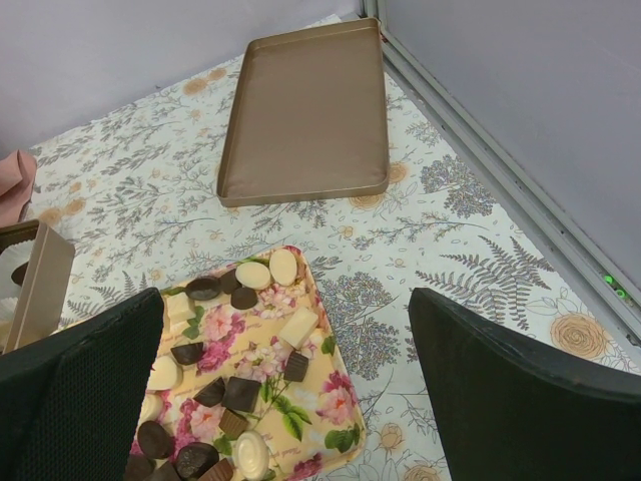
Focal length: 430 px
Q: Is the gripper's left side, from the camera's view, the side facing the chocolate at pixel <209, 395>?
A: yes
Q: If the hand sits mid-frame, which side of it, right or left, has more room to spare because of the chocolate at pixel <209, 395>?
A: right
